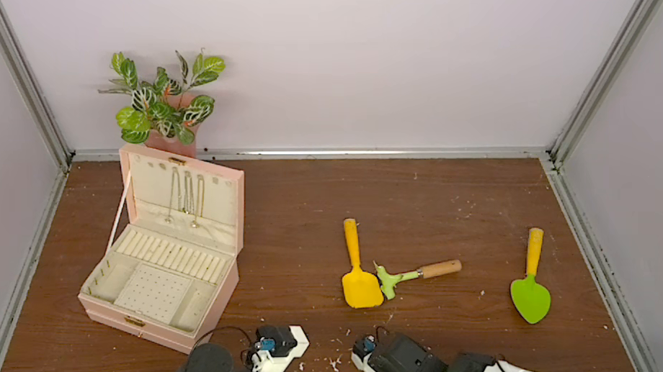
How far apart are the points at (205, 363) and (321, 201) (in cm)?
59.1
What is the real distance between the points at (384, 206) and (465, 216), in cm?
17.2
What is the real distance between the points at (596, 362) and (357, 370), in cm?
42.8
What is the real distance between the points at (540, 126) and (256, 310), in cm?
79.2
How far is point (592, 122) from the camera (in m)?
1.154
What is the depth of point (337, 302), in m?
0.990
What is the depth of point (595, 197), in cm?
118.4
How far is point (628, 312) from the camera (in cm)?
102.8
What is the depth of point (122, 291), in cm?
92.3
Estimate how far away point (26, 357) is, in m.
0.936
